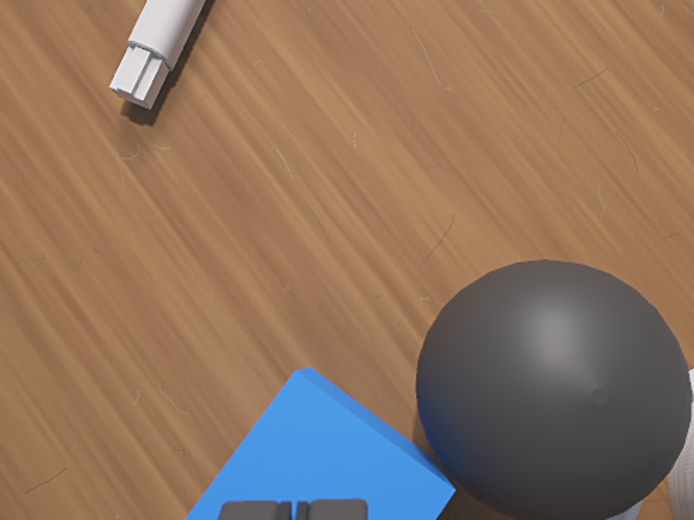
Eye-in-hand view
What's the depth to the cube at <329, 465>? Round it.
~0.13 m.

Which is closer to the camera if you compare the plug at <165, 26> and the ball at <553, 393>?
The ball.

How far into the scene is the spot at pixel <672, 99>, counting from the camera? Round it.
~0.19 m.

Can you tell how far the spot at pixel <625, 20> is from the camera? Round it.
~0.20 m.

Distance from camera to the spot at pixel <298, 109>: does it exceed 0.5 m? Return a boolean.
False

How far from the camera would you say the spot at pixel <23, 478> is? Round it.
~0.17 m.

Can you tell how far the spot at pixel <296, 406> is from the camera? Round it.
~0.13 m.

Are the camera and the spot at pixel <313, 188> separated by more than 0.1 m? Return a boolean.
True

